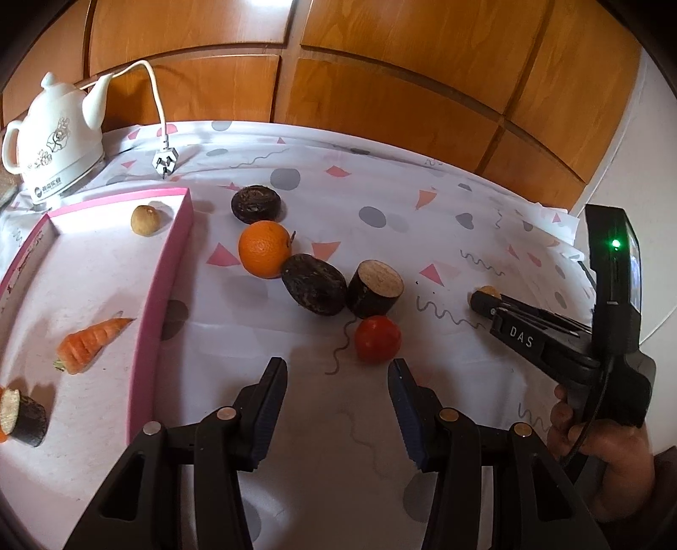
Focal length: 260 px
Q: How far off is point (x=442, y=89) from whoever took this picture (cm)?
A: 29.5 cm
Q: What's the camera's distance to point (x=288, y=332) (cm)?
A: 15.6 cm
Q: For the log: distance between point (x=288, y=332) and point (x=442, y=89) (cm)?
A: 43.3 cm
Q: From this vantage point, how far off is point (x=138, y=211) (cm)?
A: 15.4 cm
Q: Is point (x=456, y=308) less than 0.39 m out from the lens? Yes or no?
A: yes
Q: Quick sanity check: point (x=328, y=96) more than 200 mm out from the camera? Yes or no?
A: yes
